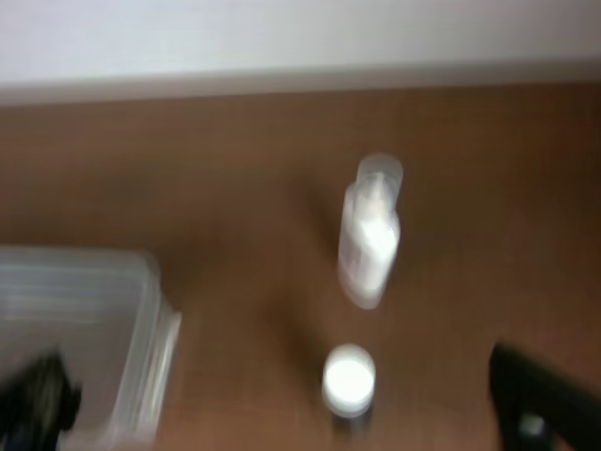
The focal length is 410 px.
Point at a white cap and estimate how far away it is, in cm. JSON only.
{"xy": [347, 387], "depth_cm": 23.2}
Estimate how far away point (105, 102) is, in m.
0.56
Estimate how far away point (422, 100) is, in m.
0.50
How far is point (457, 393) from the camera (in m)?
0.32
